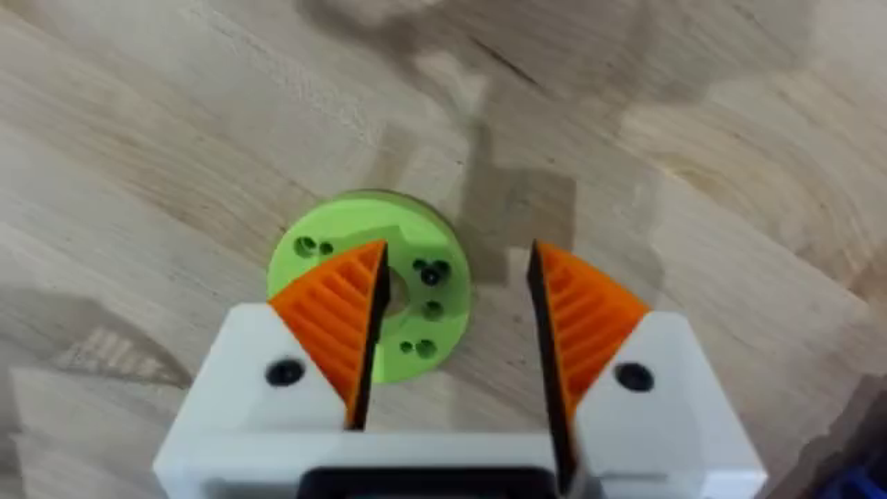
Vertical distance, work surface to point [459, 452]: 14.7 cm
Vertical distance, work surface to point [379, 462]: 14.9 cm
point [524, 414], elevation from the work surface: 0.0 cm
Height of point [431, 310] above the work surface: 1.8 cm
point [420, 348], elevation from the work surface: 1.9 cm
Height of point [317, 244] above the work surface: 4.0 cm
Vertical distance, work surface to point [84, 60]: 0.0 cm
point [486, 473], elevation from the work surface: 15.0 cm
